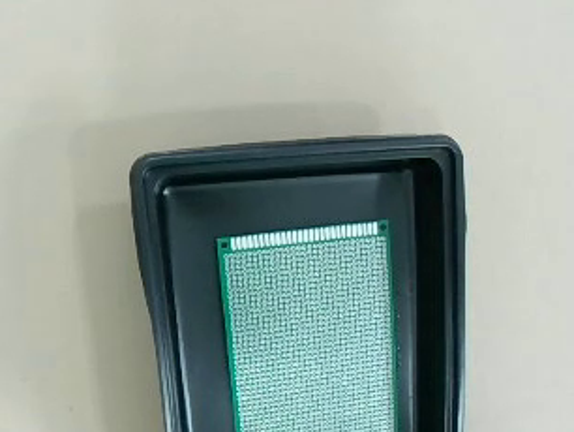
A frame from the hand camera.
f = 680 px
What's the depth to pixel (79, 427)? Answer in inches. 11.2
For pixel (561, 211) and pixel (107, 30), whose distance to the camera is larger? pixel (561, 211)
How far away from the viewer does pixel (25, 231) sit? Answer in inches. 10.8
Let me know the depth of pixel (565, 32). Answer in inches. 13.2
